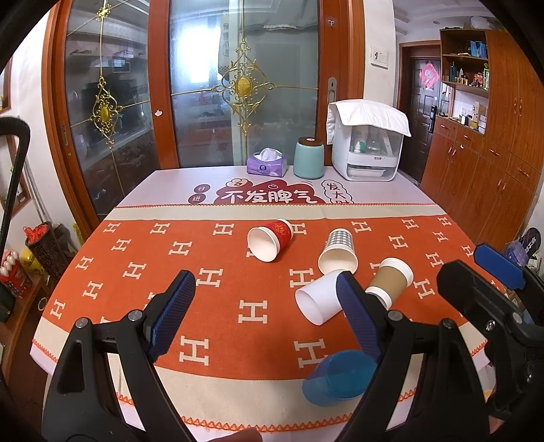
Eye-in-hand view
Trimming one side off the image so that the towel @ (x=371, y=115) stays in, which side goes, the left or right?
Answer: left
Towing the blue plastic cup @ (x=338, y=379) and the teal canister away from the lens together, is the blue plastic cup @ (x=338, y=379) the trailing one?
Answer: yes
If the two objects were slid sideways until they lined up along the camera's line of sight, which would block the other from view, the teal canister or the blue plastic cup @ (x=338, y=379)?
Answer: the blue plastic cup
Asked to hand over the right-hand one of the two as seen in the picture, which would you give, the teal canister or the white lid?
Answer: the white lid
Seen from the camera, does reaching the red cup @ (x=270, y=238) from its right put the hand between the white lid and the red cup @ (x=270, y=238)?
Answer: yes
